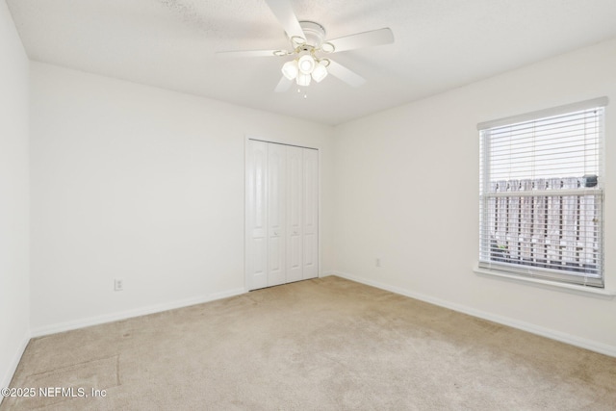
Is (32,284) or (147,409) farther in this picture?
(32,284)

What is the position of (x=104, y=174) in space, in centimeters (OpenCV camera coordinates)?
(-211, -32, 308)

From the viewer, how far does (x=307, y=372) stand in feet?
7.13

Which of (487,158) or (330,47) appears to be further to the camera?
(487,158)

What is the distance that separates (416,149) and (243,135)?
231 cm

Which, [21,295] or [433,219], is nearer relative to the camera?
[21,295]

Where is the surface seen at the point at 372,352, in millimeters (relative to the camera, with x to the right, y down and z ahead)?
(538, 1220, 2465)

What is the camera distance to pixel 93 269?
3.03 m

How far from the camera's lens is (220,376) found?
2.12 meters

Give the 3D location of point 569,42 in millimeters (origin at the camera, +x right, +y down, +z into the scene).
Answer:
(2162, -1346, 2461)

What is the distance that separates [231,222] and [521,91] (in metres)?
3.54

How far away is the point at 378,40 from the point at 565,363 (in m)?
2.77

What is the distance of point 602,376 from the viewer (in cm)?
212

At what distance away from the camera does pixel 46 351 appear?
2.44 meters

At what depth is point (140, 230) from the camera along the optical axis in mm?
3297

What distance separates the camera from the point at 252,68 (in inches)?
114

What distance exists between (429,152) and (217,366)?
3.23m

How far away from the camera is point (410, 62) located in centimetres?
278

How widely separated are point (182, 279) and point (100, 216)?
1123 mm

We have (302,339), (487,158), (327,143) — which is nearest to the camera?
(302,339)

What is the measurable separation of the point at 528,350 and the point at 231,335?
258 cm

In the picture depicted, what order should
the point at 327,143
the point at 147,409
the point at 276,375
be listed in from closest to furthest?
the point at 147,409 < the point at 276,375 < the point at 327,143

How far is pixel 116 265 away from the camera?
315 centimetres
